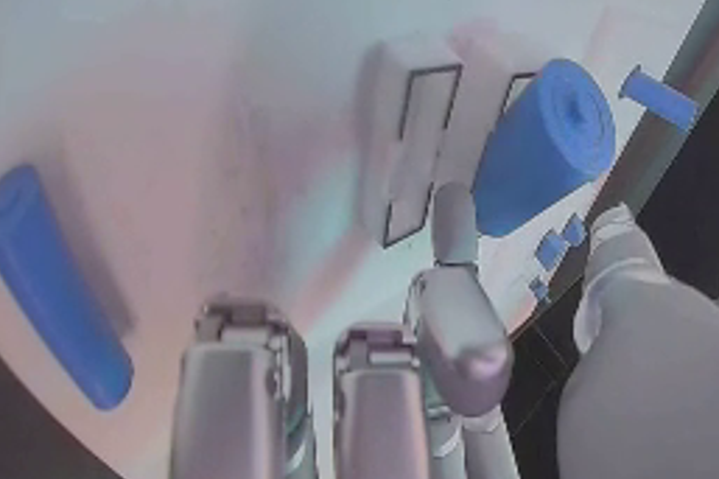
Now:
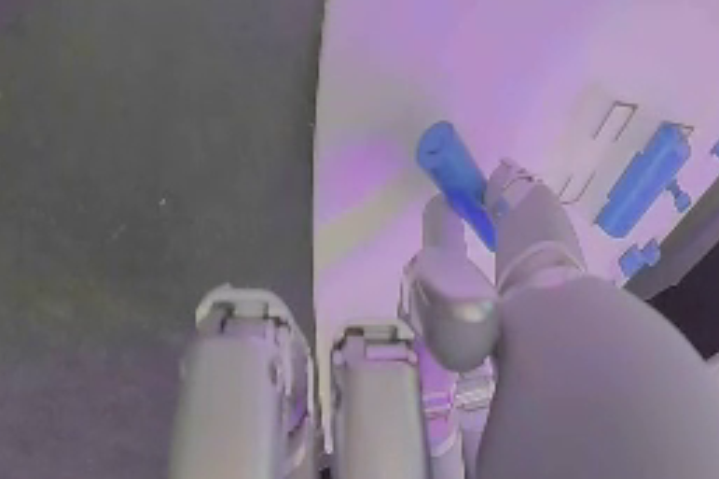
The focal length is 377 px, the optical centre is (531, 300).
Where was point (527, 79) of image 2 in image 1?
[244, 97]
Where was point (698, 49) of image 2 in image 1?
out of view
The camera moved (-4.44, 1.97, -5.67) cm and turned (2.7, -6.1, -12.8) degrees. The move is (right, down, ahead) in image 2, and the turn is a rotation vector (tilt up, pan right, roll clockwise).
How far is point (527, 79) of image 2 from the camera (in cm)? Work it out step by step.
Same point in image 1: (244, 97)
Lens distortion: too large to triangulate
Estimated depth ≈ 12.7 cm
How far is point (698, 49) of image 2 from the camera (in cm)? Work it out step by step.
Same point in image 1: out of view, so can't triangulate
Estimated depth ≈ 16.8 cm
